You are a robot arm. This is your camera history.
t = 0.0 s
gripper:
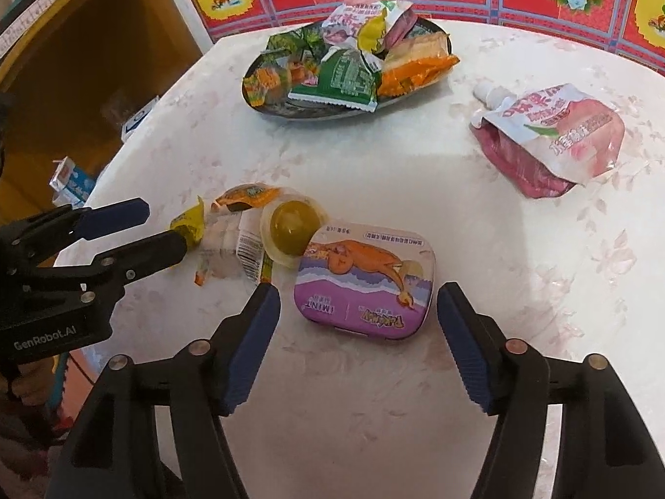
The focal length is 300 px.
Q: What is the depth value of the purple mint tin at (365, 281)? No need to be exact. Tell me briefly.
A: Somewhere near 117 mm.
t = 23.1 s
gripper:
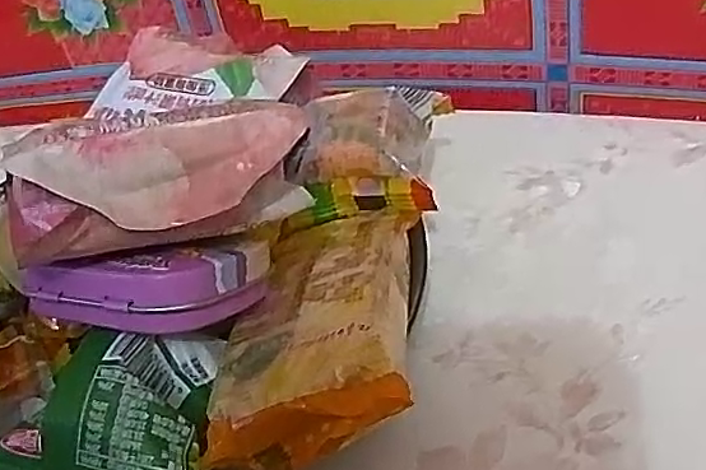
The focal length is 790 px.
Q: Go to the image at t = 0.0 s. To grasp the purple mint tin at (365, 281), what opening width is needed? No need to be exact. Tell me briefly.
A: Best guess: 57 mm.
